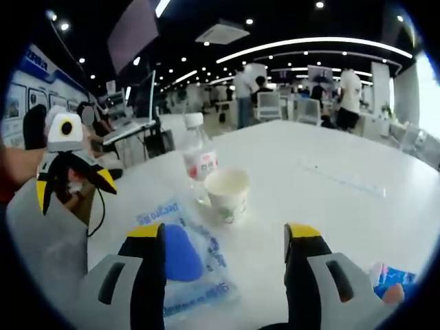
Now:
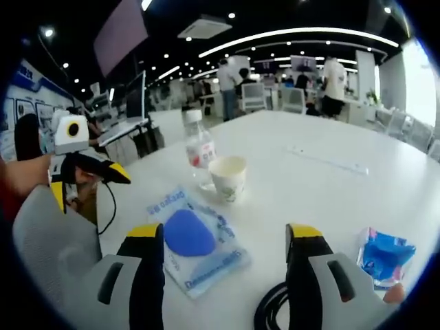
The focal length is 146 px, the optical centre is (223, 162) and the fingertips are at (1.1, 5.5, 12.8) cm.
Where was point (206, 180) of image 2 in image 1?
[204, 194]
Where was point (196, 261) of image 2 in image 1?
[175, 287]
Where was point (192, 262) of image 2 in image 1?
[170, 287]
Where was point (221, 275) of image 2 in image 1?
[201, 309]
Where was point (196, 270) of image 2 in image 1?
[173, 297]
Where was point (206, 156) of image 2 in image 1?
[205, 167]
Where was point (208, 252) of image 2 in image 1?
[192, 279]
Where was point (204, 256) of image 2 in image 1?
[186, 282]
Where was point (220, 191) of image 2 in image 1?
[216, 210]
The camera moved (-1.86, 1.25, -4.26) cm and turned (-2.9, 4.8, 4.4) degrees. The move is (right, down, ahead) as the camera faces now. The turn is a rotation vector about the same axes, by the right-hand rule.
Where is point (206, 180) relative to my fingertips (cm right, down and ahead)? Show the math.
Match in image 1: (204, 194)
Lens distortion: small
With the camera's turn undone = (204, 194) rotated by (2.9, -4.8, -4.4) degrees = (194, 189)
Parallax in x = 194 - 206 = -12 px
Pixels from centre = 194 - 223 = -29 px
Depth = (focal length · move right - pixels from centre · move ahead) / parallax = (146 · (-1.86) - (-29) · (-4.26)) / (-12) = (-271.56 - 123.54) / (-12) = -395.1 / (-12) = 32.9 cm
Right of the camera = (x - centre x) · depth / focal length = (206 - 223) · 32.9 / 146 = -3.8 cm
Down from the camera = (y - centre y) · depth / focal length = (180 - 162) · 32.9 / 146 = 4.1 cm
From the fingertips = (right, down, depth) - fingertips = (-3.8, 4.1, 32.9) - (1.1, 5.5, 12.8) = (-4.9, -1.4, 20.1) cm
Between the fingers? no
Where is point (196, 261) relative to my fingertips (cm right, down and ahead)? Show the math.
Match in image 1: (175, 287)
Lens distortion: too large to triangulate
Depth by eye ≈ 17.4 cm
Right of the camera ≈ -3.9 cm
Down from the camera ≈ 14.5 cm
From the fingertips = (right, down, depth) - fingertips = (-3.9, 14.5, 17.4) - (1.1, 5.5, 12.8) = (-5.0, 9.0, 4.6) cm
Between the fingers? no
